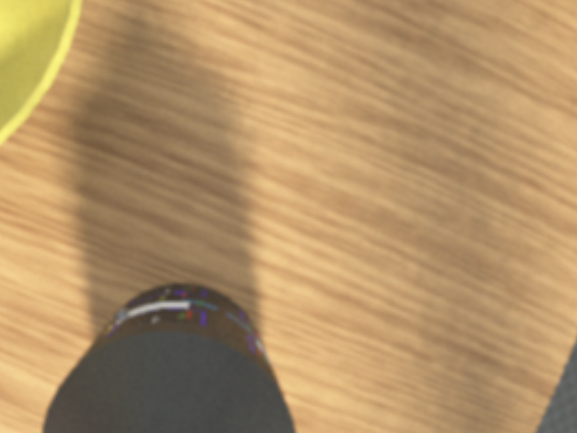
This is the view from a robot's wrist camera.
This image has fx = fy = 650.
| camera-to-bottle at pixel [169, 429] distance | 13.4 centimeters |
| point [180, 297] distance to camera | 21.4 centimeters |
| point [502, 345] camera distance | 27.1 centimeters |
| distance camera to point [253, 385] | 15.4 centimeters |
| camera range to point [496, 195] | 26.9 centimeters |
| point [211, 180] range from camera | 25.4 centimeters |
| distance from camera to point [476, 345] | 26.9 centimeters |
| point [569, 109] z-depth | 27.3 centimeters |
